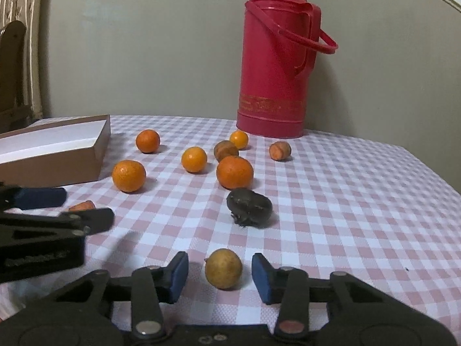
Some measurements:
Side to side, the width of the small yellow-brown fruit located at 223,268 is about 2.4 centimetres.
The width of the dark wrinkled fruit located at 249,208 is 4.2 centimetres.
The 3D distance between the red thermos located at 276,60 and the largest located at 234,172 comes to 28.5 centimetres.
Out of the small yellow-brown fruit located at 223,268 and the dark wrinkled fruit located at 249,208, the one further from the camera is the dark wrinkled fruit.
